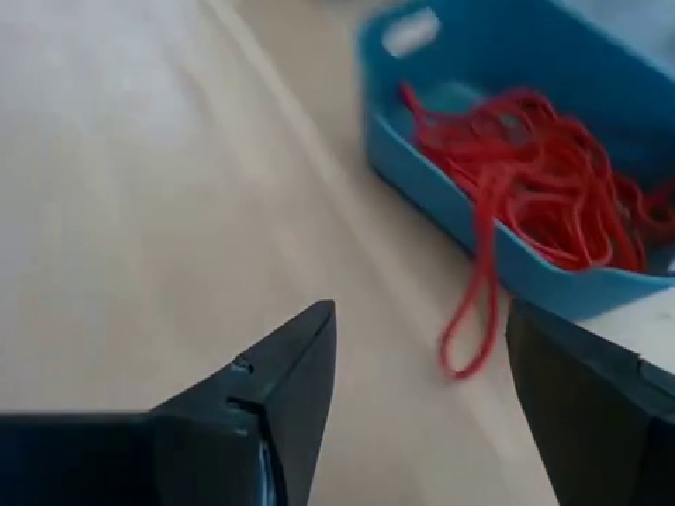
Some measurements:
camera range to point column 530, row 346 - 9.0 cm.
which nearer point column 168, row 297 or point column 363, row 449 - Point column 363, row 449.
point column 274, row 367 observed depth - 7.2 cm.
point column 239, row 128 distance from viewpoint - 23.5 cm.
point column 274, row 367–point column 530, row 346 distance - 5.2 cm.
